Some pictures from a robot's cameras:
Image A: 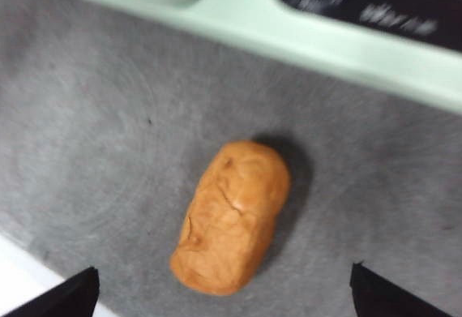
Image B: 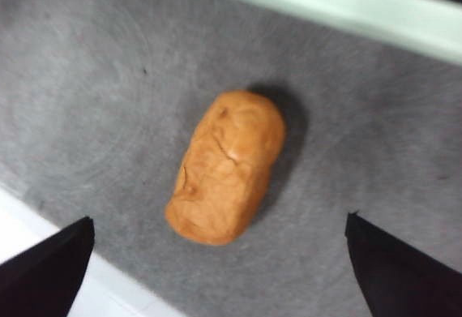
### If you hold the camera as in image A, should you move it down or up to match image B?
down

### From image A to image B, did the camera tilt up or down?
down

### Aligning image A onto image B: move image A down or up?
up

